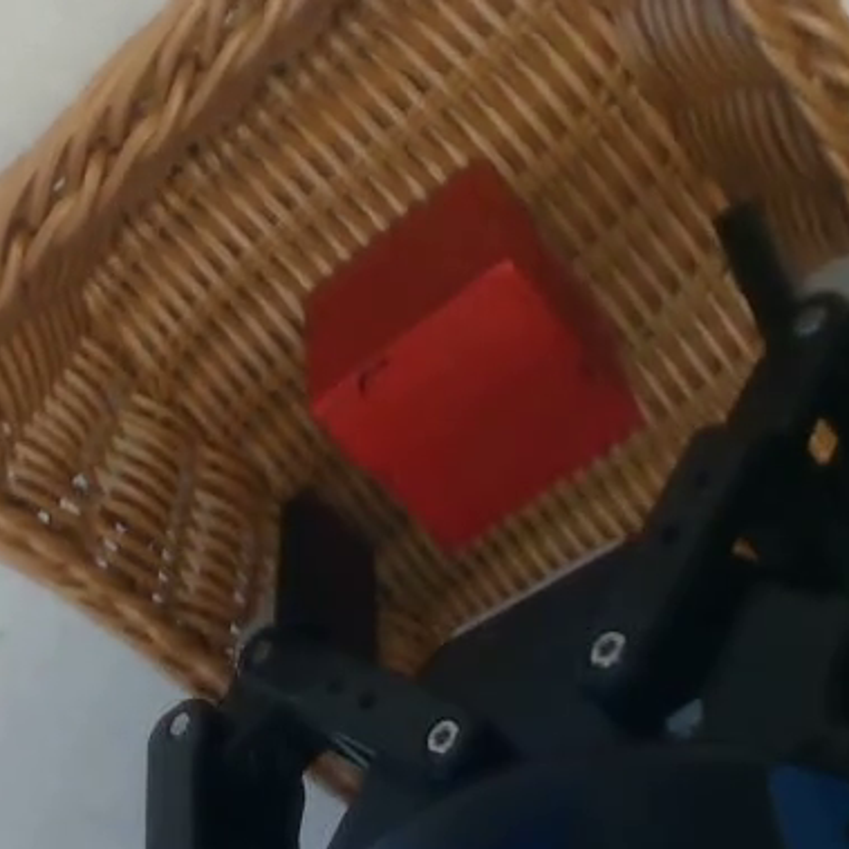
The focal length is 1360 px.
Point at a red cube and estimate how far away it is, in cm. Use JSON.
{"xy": [473, 381], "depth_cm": 26.4}
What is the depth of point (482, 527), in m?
0.29
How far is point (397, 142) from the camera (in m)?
0.29
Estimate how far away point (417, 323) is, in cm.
26.0
